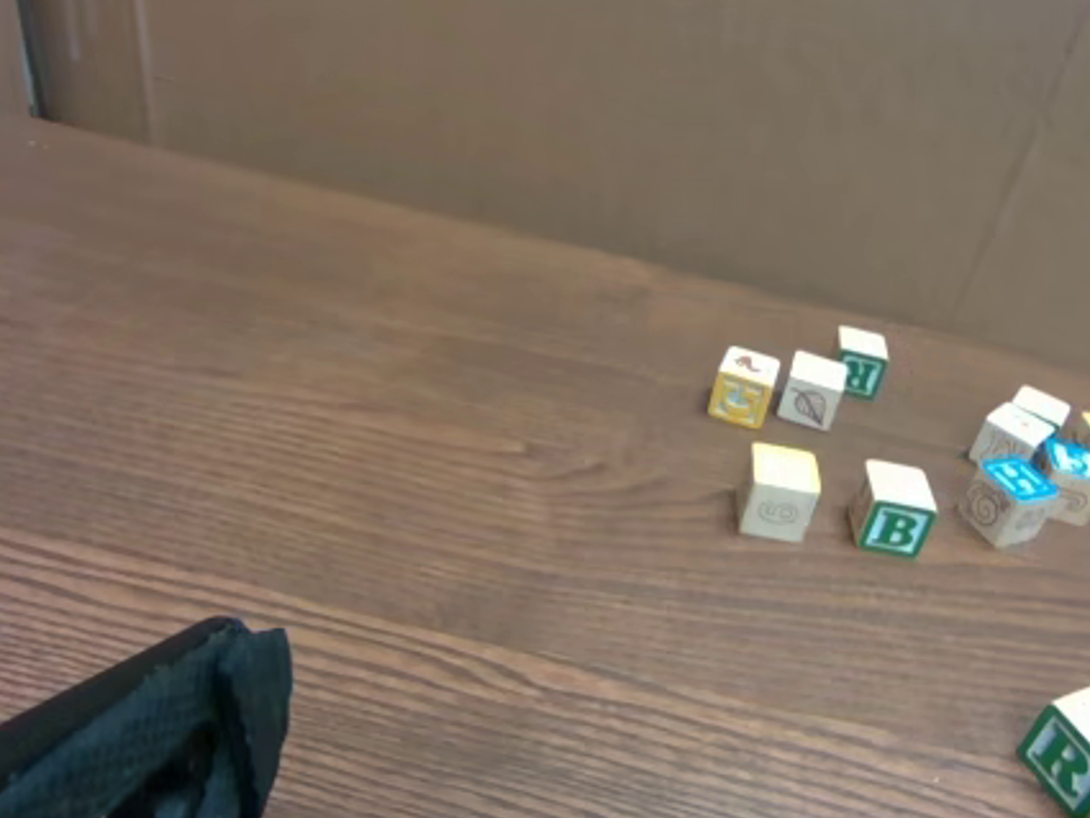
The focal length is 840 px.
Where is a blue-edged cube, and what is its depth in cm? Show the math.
Position in the image: (1006, 503)
Endpoints: (986, 537), (1030, 465)
Size in the image = sqrt((1030 - 986)^2 + (537 - 465)^2) = 84 px
Real size ≈ 4.3 cm
Distance = focal length * real size / size in the image = 840 * 4.3 / 84 = 43.0 cm
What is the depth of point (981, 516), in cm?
42.2
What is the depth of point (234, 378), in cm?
40.5
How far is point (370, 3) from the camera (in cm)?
60.2
